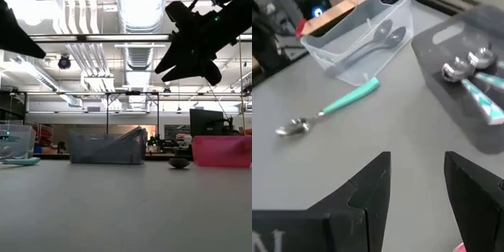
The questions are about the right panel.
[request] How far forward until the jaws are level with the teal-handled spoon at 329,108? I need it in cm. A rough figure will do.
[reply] 28 cm
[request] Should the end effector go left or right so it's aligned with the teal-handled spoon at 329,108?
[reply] left
